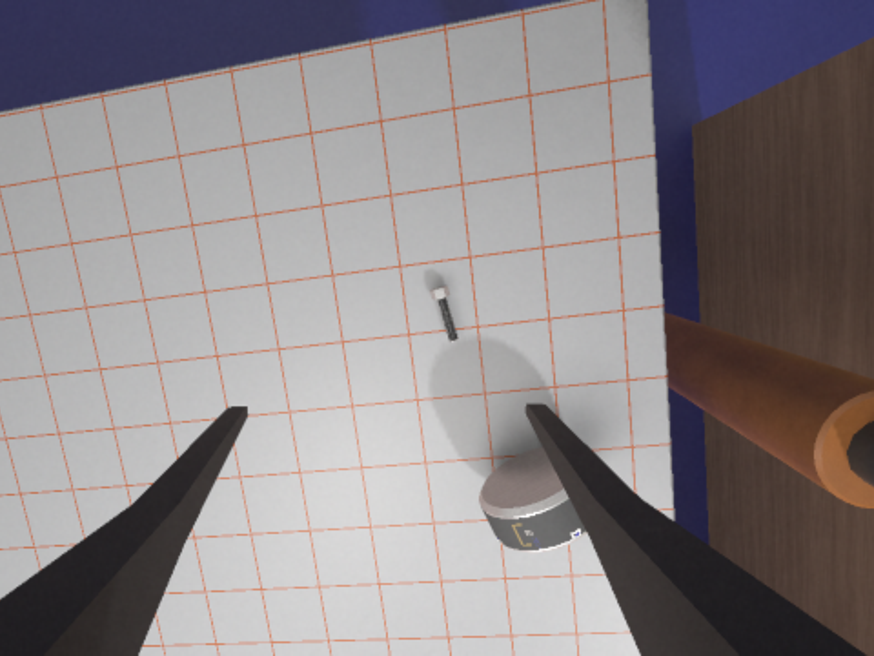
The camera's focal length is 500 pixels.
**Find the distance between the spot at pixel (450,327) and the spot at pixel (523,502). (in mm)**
Approximately 134 mm.

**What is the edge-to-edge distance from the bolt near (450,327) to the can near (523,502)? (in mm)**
Approximately 106 mm.

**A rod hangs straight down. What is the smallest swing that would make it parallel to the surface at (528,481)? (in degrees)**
Approximately 0°.

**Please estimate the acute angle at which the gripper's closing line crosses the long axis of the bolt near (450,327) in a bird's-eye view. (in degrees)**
Approximately 73°.

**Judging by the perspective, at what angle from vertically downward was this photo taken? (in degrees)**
Approximately 10°.

